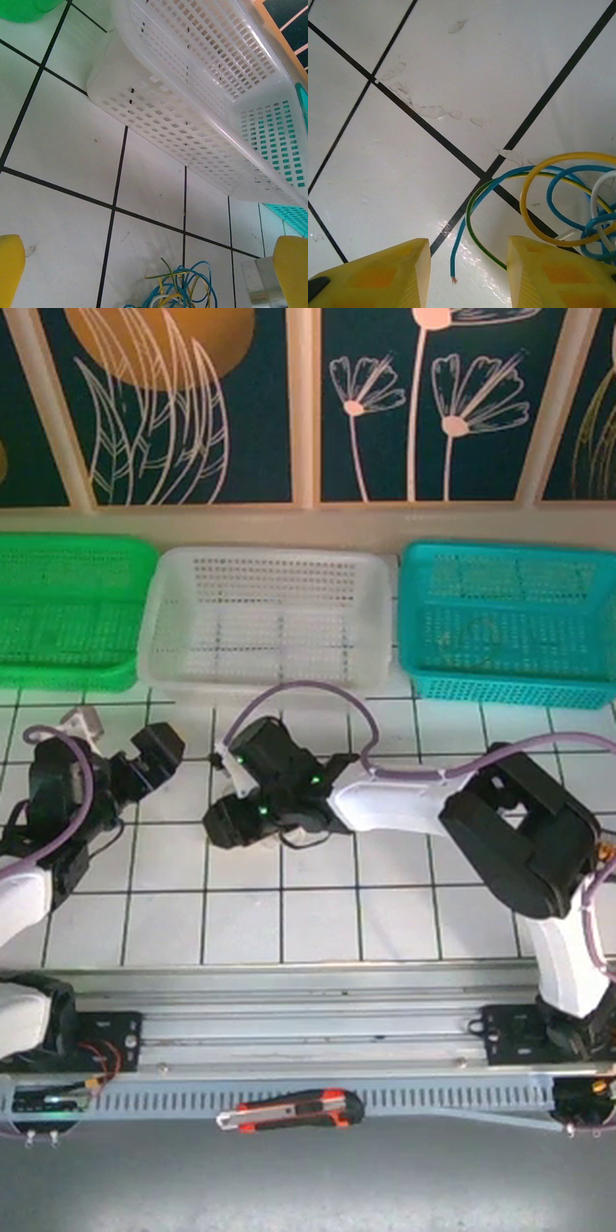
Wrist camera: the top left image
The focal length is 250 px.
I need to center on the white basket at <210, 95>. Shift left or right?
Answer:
right
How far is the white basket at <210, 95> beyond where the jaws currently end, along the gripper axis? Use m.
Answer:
0.358 m
